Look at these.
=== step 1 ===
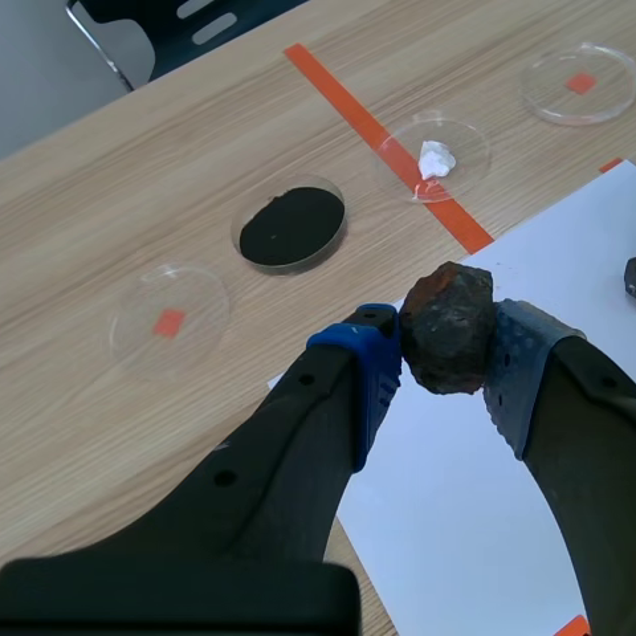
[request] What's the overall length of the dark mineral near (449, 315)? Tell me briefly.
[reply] About 34 mm, I think.
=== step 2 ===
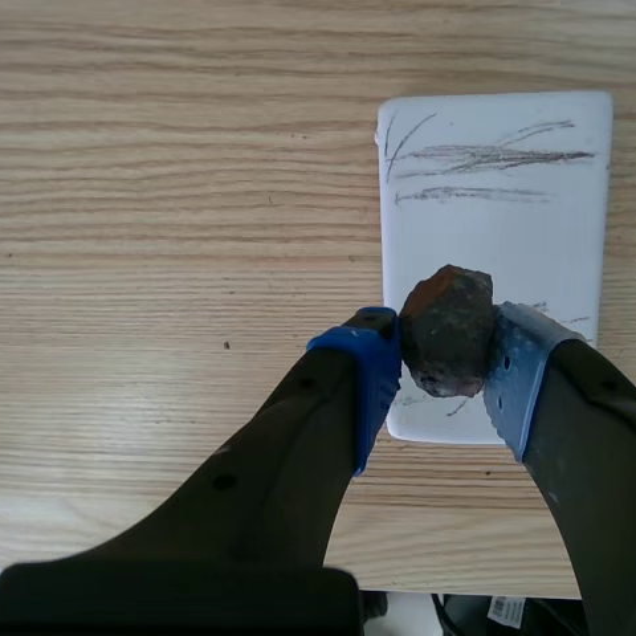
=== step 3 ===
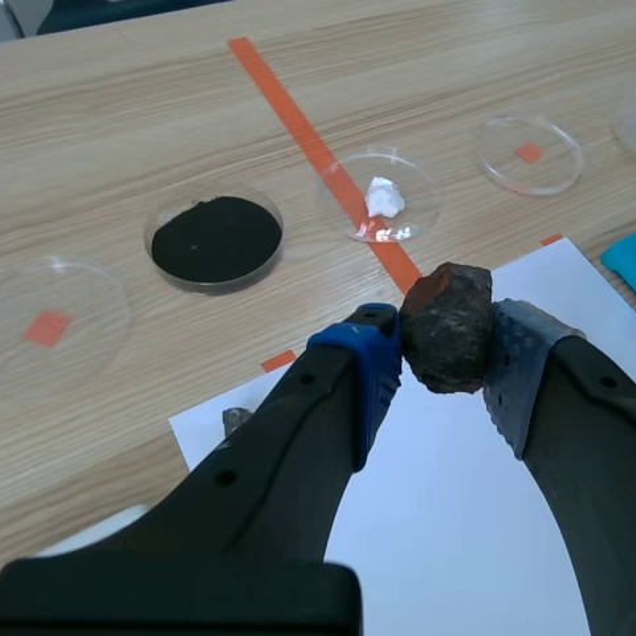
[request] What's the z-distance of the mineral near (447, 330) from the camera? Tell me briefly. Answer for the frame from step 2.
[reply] Looks like 125 mm.
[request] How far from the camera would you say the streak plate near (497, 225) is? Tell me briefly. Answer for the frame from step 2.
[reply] The streak plate near (497, 225) sits about 143 mm away.
